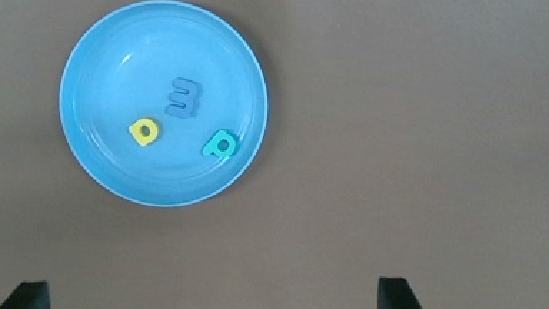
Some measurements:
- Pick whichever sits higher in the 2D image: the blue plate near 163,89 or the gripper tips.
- The blue plate near 163,89 is higher in the 2D image.
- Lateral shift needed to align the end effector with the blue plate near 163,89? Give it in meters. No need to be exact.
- I'd say 0.08m left.
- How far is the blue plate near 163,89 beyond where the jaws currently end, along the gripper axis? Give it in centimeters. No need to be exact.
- About 38cm along the axis.
